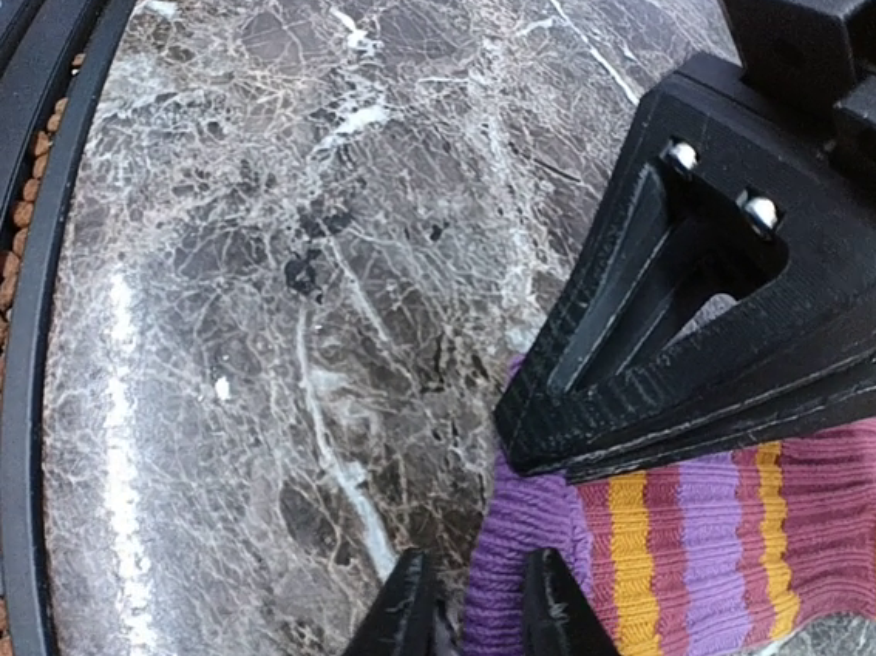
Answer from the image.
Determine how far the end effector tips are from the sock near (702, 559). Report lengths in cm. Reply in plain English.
Right now, the sock near (702, 559) is 5.7 cm from the gripper tips.
